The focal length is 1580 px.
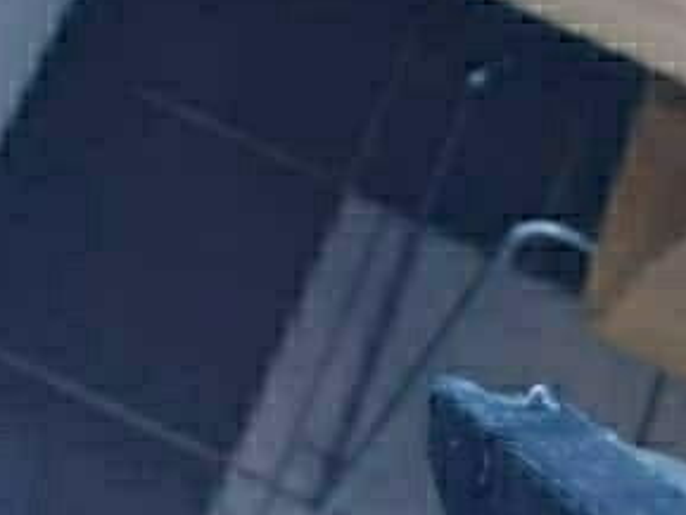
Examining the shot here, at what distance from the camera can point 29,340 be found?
1.282m

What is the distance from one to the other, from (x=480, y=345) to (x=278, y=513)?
23.0cm

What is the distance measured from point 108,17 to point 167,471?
1.308 feet

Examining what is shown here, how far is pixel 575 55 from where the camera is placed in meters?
1.453

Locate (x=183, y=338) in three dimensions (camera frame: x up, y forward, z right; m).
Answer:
(-0.067, 1.309, -0.132)

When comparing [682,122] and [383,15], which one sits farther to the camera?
[383,15]

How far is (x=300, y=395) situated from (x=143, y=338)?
139 millimetres

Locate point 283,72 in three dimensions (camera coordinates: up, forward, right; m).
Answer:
(0.162, 1.399, -0.053)

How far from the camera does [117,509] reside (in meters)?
1.255

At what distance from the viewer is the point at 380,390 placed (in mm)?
1333

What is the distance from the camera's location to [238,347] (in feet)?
4.321

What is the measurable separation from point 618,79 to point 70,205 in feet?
1.650

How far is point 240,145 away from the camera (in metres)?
1.370

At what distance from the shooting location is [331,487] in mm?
1298

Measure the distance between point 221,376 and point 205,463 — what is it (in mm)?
76

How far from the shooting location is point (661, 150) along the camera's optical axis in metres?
1.010

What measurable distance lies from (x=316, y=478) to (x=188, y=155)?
298 millimetres

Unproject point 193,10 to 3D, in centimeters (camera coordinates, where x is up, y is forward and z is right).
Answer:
(21.7, 139.6, -13.2)

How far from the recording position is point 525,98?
1.437 m
